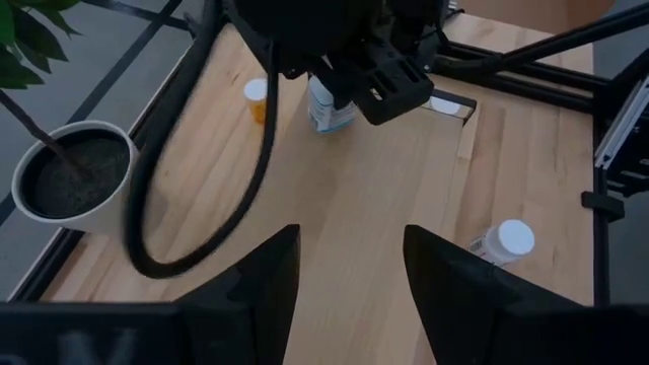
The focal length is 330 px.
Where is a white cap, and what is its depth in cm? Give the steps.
Position in the image: (514, 231)
Opposite edges: (498, 237), (533, 237)
Span in pixels = 533 - 498 = 35 px
True span ~ 4.3 cm
Depth = focal length * true span / span in pixels = 330 * 4.3 / 35 = 40.5 cm
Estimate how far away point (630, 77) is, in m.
0.52
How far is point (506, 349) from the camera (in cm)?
5.8
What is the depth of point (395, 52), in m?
0.24
